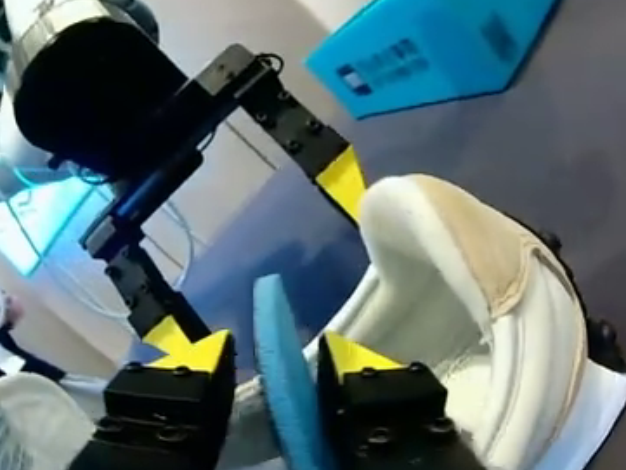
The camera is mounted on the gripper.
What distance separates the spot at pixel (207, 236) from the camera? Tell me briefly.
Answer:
Approximately 1.83 meters.
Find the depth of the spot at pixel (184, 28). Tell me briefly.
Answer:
Around 1.49 meters.
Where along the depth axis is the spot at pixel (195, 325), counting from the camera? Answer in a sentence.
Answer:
It's 0.16 meters away.
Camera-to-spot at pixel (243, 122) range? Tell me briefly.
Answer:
1.76 meters.
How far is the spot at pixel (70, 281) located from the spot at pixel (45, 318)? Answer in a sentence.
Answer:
I get 0.34 meters.
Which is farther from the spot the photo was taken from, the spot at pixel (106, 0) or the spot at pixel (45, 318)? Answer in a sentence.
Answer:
That would be the spot at pixel (45, 318).
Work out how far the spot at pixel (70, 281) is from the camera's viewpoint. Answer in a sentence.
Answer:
I'd say 1.60 meters.
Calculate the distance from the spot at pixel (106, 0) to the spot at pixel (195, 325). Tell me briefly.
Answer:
Somewhere around 0.19 meters.
